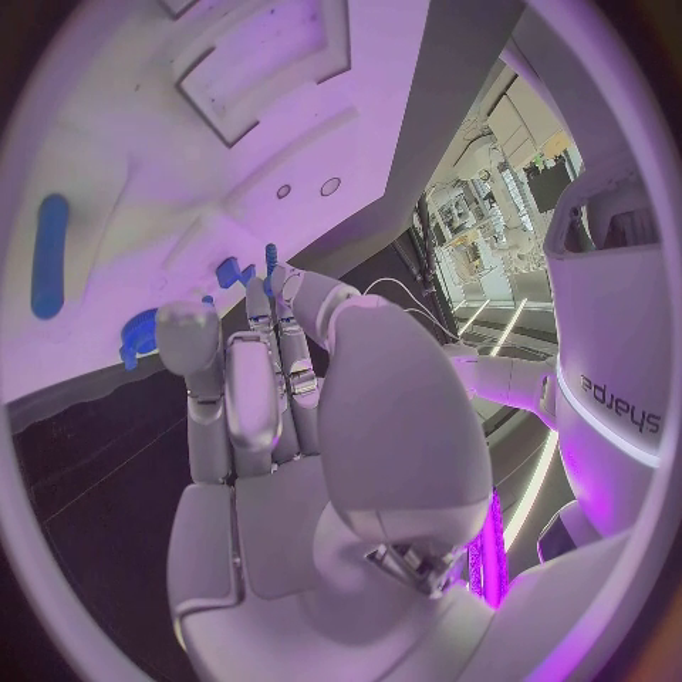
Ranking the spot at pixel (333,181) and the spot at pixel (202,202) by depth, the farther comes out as the spot at pixel (333,181).
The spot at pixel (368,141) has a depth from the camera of 13.5cm.
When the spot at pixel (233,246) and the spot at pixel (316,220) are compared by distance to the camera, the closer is the spot at pixel (233,246).
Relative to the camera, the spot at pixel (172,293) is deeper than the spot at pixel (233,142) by 8.8cm.
